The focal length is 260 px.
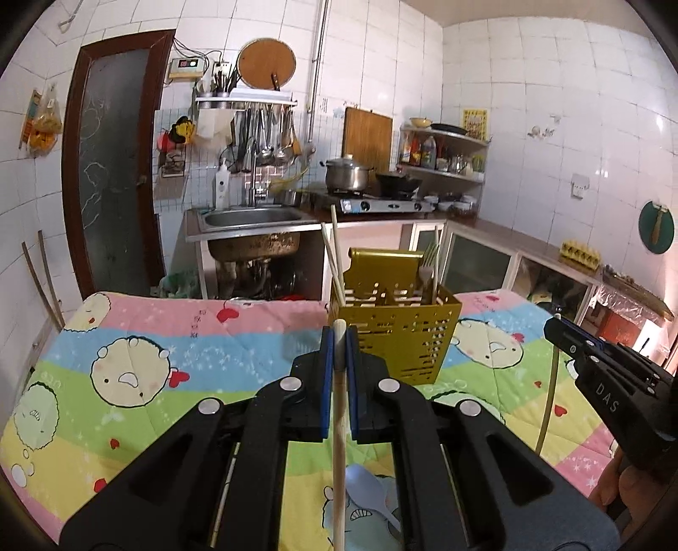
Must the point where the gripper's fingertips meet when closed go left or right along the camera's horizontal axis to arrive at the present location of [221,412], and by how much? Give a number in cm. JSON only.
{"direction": "left", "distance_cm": 3.2}

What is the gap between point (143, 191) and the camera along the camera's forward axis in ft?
3.659

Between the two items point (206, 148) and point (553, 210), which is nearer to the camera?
point (206, 148)

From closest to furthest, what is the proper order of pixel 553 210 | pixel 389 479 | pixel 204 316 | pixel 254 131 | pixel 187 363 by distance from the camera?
pixel 389 479 → pixel 187 363 → pixel 204 316 → pixel 254 131 → pixel 553 210

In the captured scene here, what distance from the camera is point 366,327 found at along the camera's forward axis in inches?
11.02

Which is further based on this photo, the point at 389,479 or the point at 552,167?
the point at 552,167

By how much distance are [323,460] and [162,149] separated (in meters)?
1.498

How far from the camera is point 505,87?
1.428 m

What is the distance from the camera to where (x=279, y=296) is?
4.999 feet

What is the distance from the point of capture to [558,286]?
127.6 centimetres

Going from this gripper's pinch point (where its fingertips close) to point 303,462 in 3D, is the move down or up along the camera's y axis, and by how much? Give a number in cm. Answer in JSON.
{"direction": "down", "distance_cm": 16.1}

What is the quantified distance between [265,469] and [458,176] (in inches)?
83.68

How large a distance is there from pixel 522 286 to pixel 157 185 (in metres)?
2.204

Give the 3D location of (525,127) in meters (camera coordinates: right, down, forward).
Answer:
(1.450, -1.103, 1.420)

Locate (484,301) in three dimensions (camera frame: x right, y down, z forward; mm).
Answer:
(344, 74, 546)

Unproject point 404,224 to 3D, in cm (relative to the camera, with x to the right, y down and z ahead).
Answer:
(39.5, -27.1, 153.2)

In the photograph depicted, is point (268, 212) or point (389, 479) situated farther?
point (268, 212)

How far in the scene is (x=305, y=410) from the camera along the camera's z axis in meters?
0.068

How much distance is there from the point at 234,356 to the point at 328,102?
1690 mm

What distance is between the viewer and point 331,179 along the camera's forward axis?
4.566ft

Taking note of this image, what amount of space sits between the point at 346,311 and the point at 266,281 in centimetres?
130.3

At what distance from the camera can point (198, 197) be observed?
130.8 centimetres

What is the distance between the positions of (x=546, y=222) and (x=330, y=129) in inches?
67.30

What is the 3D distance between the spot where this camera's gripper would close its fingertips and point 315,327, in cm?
30.2

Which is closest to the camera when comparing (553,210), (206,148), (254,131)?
(206,148)

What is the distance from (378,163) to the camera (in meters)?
1.863

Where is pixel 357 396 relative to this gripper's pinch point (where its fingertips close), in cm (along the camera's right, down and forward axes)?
(0.6, 0.4, -5.7)
